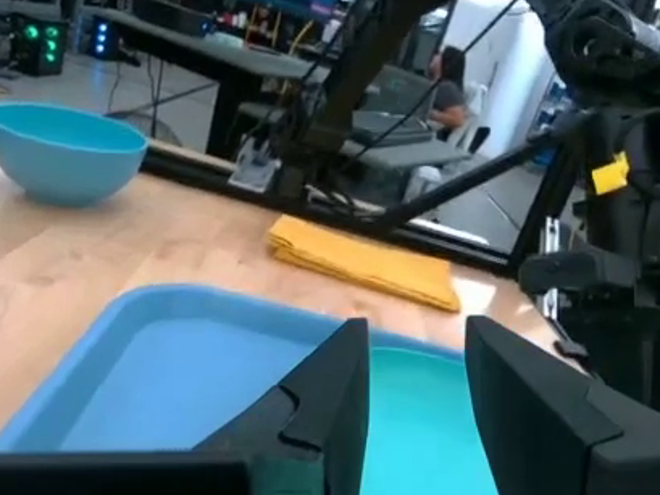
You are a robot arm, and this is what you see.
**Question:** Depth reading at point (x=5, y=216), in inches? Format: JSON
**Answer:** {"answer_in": 20}

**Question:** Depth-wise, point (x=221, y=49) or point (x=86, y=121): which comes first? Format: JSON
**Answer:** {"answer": "point (x=86, y=121)"}

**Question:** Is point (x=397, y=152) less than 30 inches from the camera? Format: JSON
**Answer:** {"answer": false}

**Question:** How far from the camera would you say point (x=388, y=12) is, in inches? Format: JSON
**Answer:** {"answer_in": 22}

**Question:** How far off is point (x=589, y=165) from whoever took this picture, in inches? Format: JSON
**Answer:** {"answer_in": 13}

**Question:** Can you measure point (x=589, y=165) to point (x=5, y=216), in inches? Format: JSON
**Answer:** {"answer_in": 20}

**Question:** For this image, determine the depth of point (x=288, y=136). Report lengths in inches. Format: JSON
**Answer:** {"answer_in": 28}

